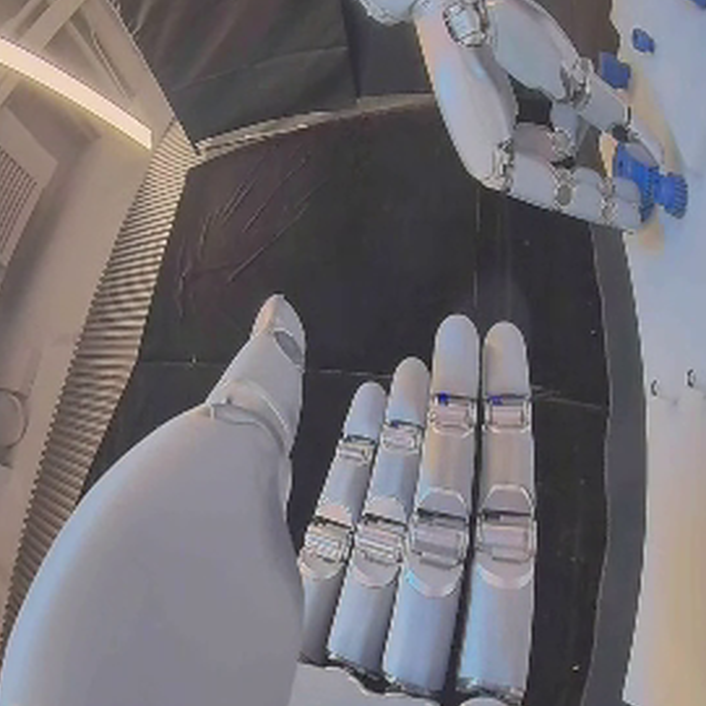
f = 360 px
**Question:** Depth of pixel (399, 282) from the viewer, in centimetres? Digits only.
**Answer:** 87.2

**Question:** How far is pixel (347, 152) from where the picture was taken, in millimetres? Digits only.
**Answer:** 1108

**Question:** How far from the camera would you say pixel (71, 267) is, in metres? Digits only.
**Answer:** 1.327

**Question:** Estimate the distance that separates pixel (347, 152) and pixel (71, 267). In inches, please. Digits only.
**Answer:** 52.0

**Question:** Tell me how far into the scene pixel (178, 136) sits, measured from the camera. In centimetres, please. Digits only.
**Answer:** 152.4

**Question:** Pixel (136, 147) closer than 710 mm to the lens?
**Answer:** No.

